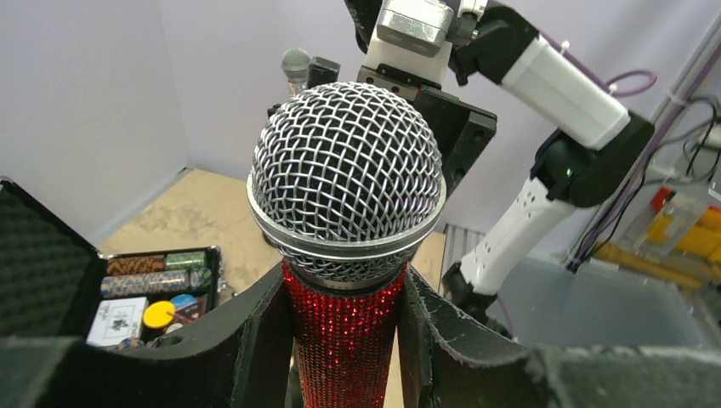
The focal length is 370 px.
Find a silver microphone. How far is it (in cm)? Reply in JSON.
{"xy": [296, 59], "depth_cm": 59.1}
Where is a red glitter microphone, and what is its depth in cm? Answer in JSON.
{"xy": [346, 184], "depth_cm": 8.0}
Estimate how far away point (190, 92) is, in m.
0.908
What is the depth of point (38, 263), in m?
0.570
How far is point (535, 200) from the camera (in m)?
0.499
